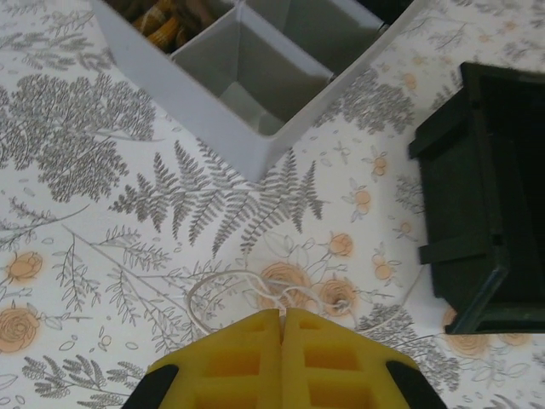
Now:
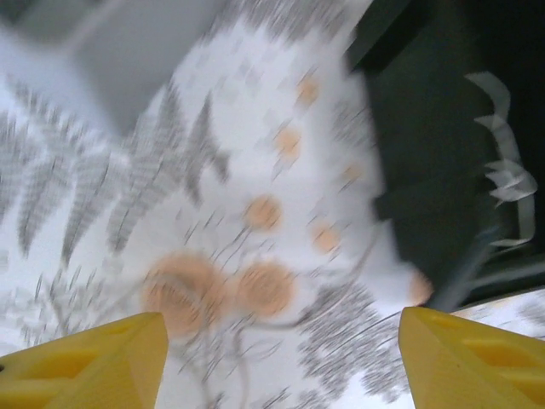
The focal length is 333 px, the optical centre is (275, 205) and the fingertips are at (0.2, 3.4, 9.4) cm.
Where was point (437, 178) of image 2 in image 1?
[466, 235]
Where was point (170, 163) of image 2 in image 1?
[285, 202]
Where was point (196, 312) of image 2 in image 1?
[289, 304]
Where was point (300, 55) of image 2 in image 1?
[377, 142]
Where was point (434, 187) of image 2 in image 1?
[463, 241]
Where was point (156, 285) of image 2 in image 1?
[266, 280]
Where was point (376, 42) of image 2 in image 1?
[431, 144]
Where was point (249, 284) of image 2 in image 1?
[326, 291]
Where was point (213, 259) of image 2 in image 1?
[305, 270]
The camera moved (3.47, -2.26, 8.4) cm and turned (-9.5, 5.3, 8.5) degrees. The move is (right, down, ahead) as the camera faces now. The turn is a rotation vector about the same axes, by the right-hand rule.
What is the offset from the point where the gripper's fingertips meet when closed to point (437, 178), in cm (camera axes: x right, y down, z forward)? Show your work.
Match in image 1: (466, 235)
Lens distortion: small
With the camera's turn undone = (466, 235) rotated by (9.5, -5.3, -8.5) degrees = (426, 155)
Disparity in y = 155 - 178 = -23 px
Pixels from centre = 155 - 205 = -50 px
Depth = (focal length * move down - pixels from centre * move ahead) / disparity = (333 * (-2.26) - (-50) * 8.4) / (-23) = (-752.58 - (-420)) / (-23) = -332.58 / (-23) = 14.5 cm
Right of the camera = (x - centre x) * depth / focal length = (437 - 275) * 14.5 / 333 = 7.1 cm
Down from the camera = (y - centre y) * depth / focal length = (178 - 205) * 14.5 / 333 = -1.2 cm
Offset = (right, down, depth) - fingertips = (7.1, -1.2, 14.5) - (0.2, 3.4, 9.4) = (6.9, -4.6, 5.1) cm
If I closed now, would that point be between the fingertips? no
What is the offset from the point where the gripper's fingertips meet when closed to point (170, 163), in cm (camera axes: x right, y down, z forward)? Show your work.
Match in image 1: (285, 202)
Lens distortion: small
With the camera's turn undone = (285, 202) rotated by (9.5, -5.3, -8.5) degrees = (249, 147)
Disparity in x = 249 - 170 = 79 px
Pixels from centre = 249 - 275 = -26 px
Depth = (focal length * move right - pixels from centre * move ahead) / disparity = (333 * 3.47 - (-26) * 8.4) / 79 = (1155.51 - (-218.4)) / 79 = 1373.91 / 79 = 17.4 cm
Right of the camera = (x - centre x) * depth / focal length = (170 - 275) * 17.4 / 333 = -5.5 cm
Down from the camera = (y - centre y) * depth / focal length = (163 - 205) * 17.4 / 333 = -2.2 cm
Offset = (right, down, depth) - fingertips = (-5.5, -2.2, 17.4) - (0.2, 3.4, 9.4) = (-5.7, -5.6, 8.0) cm
If I closed now, would that point be between the fingertips? no
